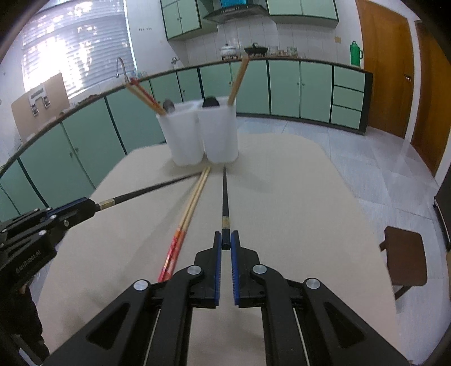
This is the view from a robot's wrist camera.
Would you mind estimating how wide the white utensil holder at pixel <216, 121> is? 6.7 centimetres
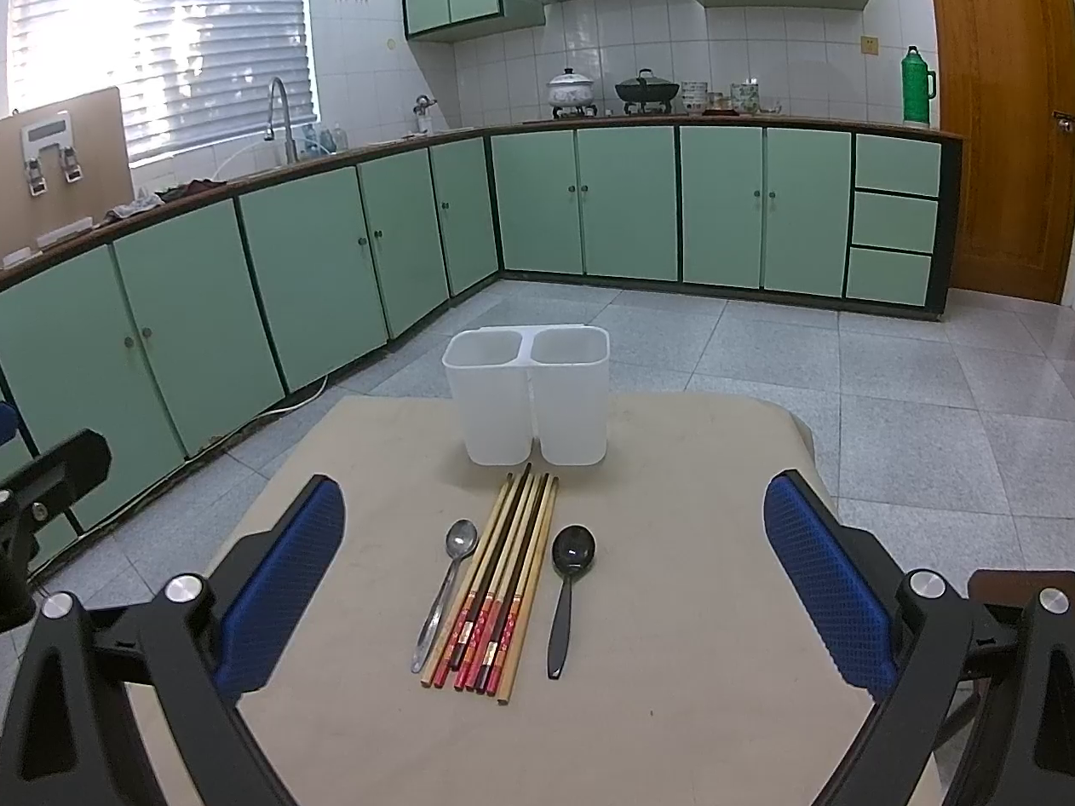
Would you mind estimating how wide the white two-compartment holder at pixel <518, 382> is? 14.3 centimetres
